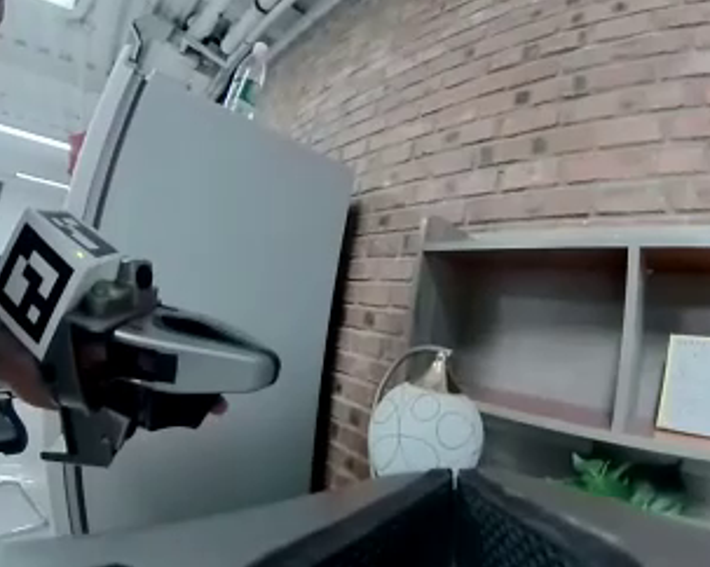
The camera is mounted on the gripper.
(1) Find the depth of point (x=526, y=261). Report lengths in centimeters.
Solution: roughly 47 cm
(2) I'd like to know the distance between point (x=526, y=261) and point (x=376, y=247). Report lengths in centimeters.
Solution: roughly 44 cm
(3) What distance is there between point (x=390, y=411) and point (x=495, y=451) in centimeters?
Solution: roughly 31 cm
(4) Distance of point (x=495, y=451) from the lens in centimeters?
Solution: roughly 54 cm
(5) Say the depth of point (x=390, y=411). Report lengths in centimeters.
Solution: roughly 37 cm
(6) Give the 3D distance separating point (x=221, y=111) and point (x=338, y=158). Report lengths in centimeters.
Solution: roughly 48 cm
(7) As seen in the photo, which lies farther from the camera: point (x=221, y=111) or point (x=338, y=158)?
Solution: point (x=338, y=158)
